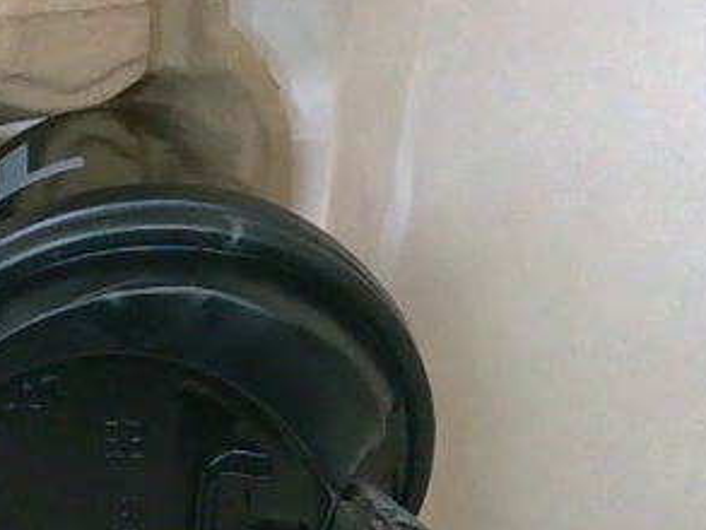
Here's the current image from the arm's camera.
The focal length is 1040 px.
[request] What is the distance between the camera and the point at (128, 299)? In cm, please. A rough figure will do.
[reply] 13 cm
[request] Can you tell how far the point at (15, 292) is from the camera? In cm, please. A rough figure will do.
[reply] 13 cm
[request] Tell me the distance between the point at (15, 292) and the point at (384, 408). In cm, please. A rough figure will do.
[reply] 5 cm
